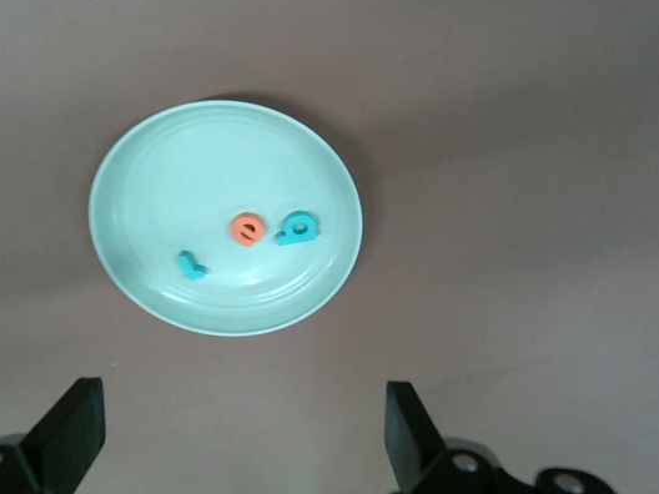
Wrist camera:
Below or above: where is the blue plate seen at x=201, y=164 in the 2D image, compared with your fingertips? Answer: Above.
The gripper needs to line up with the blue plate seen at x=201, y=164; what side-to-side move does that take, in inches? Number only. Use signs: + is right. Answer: -1.8
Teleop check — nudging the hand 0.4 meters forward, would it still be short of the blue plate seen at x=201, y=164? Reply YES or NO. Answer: NO.
